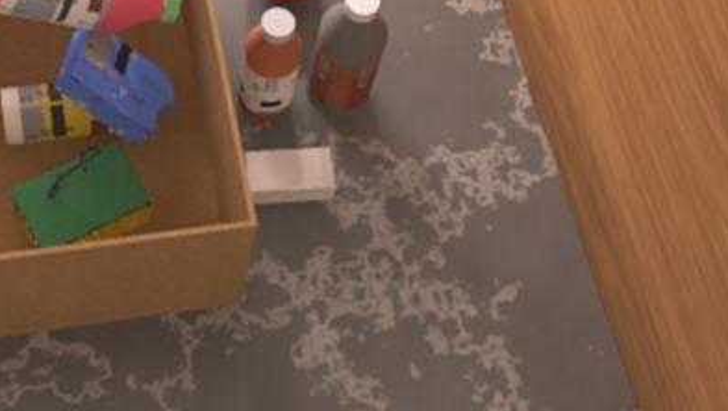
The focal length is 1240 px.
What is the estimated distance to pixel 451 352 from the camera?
1141 mm

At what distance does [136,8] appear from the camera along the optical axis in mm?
1058

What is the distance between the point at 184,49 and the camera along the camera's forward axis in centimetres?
122.9

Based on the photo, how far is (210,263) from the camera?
102.7 cm

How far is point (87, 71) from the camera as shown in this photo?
1064mm

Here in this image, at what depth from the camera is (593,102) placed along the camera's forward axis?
135.0 cm

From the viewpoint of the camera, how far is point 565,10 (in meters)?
1.38

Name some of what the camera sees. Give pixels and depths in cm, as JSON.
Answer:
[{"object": "sponge", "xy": [84, 202], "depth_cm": 109.6}, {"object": "box", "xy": [113, 84], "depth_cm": 108.2}, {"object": "bottle", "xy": [347, 54], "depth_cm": 112.8}]
